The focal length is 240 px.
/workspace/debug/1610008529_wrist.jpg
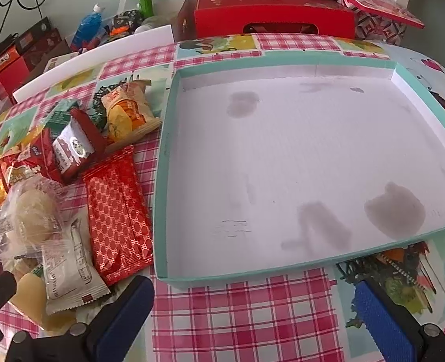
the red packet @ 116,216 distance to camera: 7.1 inches
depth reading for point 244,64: 10.3 inches
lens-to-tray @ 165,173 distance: 7.3 inches
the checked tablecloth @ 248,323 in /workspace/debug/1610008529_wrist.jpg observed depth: 5.3 inches
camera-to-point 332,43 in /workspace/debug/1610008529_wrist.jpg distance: 12.5 inches
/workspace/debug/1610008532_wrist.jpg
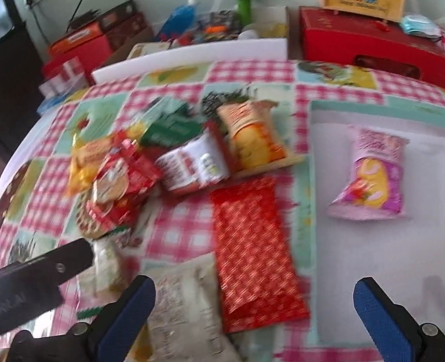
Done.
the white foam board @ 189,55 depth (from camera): 15.5 inches
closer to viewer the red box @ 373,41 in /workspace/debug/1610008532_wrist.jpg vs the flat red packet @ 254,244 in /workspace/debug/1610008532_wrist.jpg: The flat red packet
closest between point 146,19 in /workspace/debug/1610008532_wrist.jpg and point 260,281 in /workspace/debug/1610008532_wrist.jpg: Point 260,281 in /workspace/debug/1610008532_wrist.jpg
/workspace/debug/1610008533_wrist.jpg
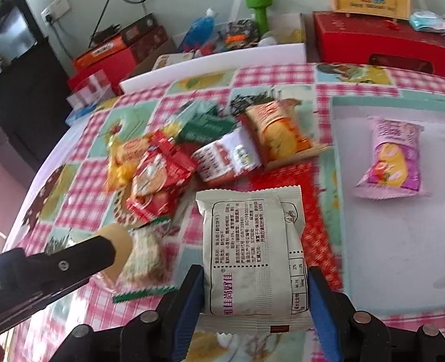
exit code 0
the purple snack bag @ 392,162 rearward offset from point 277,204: 1.5 inches
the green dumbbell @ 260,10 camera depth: 21.0 inches
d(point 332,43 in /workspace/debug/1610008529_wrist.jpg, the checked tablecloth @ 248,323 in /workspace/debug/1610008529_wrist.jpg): 15.7 inches
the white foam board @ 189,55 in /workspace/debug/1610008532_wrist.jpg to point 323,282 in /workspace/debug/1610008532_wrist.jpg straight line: 16.1 inches
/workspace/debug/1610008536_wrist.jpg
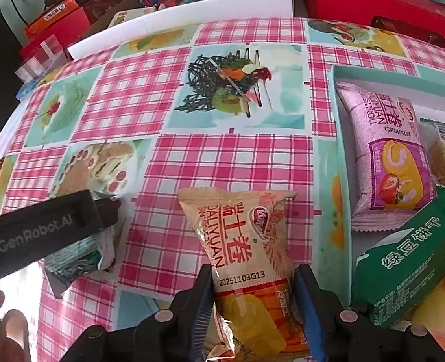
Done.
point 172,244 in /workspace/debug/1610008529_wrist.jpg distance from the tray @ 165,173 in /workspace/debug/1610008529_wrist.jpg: 2.1 inches
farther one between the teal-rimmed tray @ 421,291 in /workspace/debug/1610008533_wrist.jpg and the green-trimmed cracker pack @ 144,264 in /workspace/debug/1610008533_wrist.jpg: The green-trimmed cracker pack
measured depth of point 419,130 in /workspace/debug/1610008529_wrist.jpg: 7.9 inches
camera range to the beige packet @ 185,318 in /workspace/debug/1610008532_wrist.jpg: 5.7 inches
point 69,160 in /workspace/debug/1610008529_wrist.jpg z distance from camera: 8.0 inches
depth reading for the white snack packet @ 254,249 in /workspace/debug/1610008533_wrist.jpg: 4.5 inches
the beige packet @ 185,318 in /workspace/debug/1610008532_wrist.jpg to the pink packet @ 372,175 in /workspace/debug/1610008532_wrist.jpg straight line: 6.8 inches
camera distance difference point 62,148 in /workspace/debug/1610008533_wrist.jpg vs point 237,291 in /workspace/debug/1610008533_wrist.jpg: 14.2 inches
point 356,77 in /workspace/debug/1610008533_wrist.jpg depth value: 11.9 inches
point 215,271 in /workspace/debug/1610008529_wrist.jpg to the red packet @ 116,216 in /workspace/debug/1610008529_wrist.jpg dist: 3.5 inches
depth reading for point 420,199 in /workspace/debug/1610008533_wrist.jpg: 6.5 inches
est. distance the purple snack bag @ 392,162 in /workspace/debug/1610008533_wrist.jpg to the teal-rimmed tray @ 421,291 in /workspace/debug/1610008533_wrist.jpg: 4.2 inches
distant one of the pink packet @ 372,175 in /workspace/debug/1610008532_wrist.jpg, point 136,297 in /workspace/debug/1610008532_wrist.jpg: The pink packet @ 372,175 in /workspace/debug/1610008532_wrist.jpg
